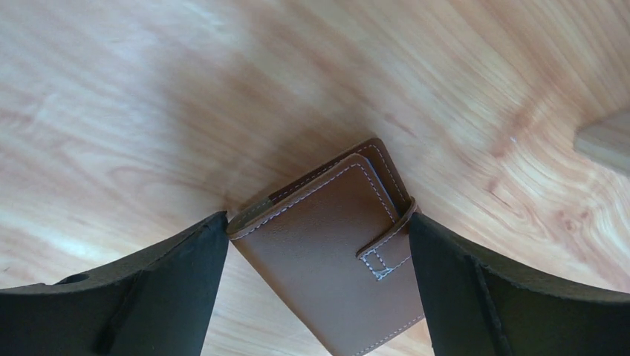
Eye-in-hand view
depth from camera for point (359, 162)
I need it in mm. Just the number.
127

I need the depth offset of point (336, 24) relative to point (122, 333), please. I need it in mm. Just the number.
53

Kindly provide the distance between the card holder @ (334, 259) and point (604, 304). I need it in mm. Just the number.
101

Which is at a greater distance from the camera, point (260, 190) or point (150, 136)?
point (260, 190)

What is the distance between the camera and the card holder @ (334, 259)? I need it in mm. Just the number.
140

